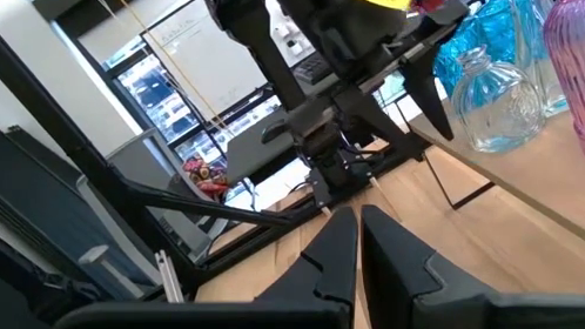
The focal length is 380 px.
I want the one farther from the camera, the spot at (29, 145) or the spot at (175, 287).
spot at (29, 145)
For the spot at (125, 186) and the spot at (180, 99), which is farther from the camera?
spot at (180, 99)
At what distance from the camera does the spot at (195, 123) appear? [feet] Digits only.
12
From the camera, how far is the spot at (293, 156)? [feet] Digits only.
4
How far is it from the spot at (29, 145) over to the spot at (293, 156)? [feet] Digits only.
10
I'd like the distance from the camera to the spot at (165, 68). [feet] Digits only.
11
how far apart the spot at (175, 287) and the spot at (165, 68)
[feet] Digits only.
10
